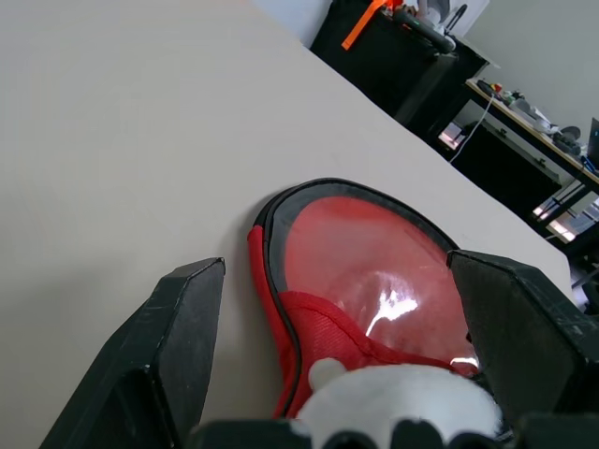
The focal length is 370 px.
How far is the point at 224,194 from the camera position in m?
0.244

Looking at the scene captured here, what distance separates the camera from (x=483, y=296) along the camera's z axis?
87 millimetres

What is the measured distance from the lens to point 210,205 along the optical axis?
0.750 ft

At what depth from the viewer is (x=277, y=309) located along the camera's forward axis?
16.4cm

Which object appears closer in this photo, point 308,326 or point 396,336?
point 308,326

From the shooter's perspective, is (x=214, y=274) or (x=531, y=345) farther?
(x=214, y=274)

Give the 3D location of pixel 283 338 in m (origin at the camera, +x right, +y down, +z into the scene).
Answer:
(-0.007, 0.047, 0.154)

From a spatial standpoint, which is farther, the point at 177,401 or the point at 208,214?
the point at 208,214

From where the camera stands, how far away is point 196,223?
211 millimetres

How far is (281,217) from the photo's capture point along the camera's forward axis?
22.8 cm

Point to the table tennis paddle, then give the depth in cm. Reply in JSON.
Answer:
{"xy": [364, 247], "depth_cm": 25.4}

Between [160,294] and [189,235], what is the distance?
0.132m

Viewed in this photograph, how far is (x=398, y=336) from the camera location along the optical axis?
207 mm

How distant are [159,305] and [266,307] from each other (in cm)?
10.2

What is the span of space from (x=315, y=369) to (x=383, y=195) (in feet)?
0.693

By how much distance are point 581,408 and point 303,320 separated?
10.7cm

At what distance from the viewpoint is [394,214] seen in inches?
12.30

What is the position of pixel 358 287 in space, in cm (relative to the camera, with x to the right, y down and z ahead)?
(3.4, 3.5, 21.2)
